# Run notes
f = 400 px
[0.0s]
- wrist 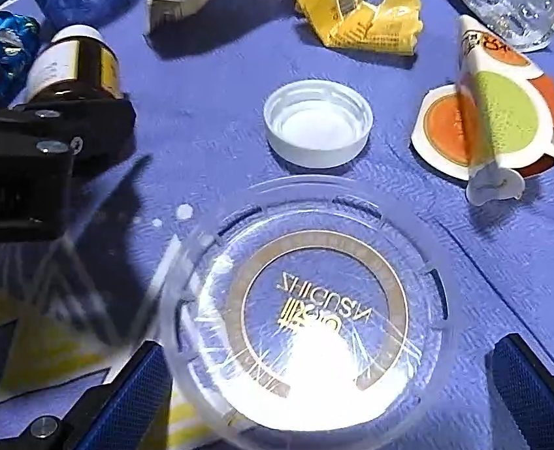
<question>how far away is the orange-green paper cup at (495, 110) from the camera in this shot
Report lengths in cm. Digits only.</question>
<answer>11.0</answer>
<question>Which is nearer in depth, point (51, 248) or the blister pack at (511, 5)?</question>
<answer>point (51, 248)</answer>
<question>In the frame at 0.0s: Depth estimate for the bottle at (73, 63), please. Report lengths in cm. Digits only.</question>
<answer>13.0</answer>
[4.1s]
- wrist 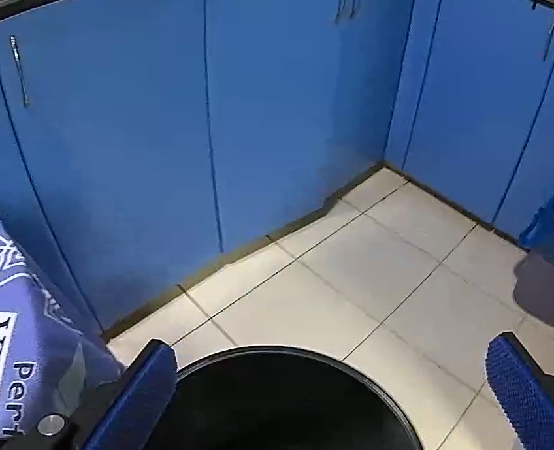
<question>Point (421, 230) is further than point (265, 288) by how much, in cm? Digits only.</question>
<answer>17.1</answer>
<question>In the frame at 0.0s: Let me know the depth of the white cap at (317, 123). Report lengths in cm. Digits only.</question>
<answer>14.7</answer>
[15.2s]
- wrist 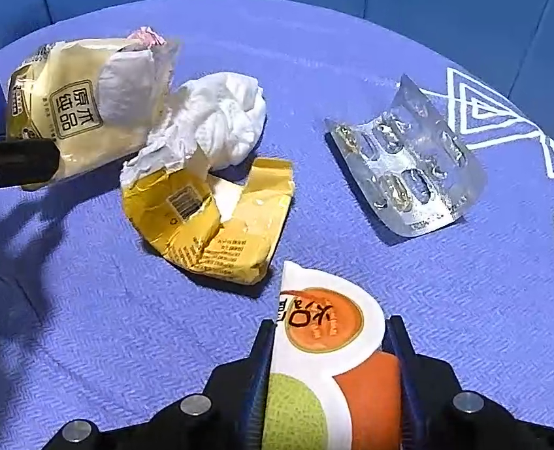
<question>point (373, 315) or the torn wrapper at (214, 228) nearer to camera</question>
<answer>point (373, 315)</answer>
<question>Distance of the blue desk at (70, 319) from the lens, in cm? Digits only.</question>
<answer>14.4</answer>
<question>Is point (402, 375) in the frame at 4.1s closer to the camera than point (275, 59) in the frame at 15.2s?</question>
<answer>No.</answer>
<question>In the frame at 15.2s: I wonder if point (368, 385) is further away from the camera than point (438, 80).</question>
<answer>No.</answer>
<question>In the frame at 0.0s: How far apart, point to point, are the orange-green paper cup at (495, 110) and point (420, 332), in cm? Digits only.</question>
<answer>7.5</answer>
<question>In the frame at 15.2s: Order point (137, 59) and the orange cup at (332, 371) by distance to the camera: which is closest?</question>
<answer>orange cup at (332, 371)</answer>
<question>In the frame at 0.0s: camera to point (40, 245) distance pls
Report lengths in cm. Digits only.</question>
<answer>14.3</answer>
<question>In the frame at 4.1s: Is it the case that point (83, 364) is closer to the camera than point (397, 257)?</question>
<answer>Yes.</answer>
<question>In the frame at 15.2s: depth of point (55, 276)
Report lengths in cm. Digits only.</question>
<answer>15.5</answer>
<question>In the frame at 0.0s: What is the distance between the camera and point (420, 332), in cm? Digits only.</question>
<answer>11.4</answer>
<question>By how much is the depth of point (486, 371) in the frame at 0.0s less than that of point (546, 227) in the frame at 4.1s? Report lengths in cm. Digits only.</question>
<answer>72.1</answer>
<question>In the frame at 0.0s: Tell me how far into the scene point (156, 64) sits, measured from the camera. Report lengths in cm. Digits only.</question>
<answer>18.7</answer>
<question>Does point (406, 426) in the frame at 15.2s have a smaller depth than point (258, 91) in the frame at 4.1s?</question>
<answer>Yes.</answer>
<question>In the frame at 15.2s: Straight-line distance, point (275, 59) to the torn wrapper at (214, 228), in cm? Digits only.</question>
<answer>14.0</answer>
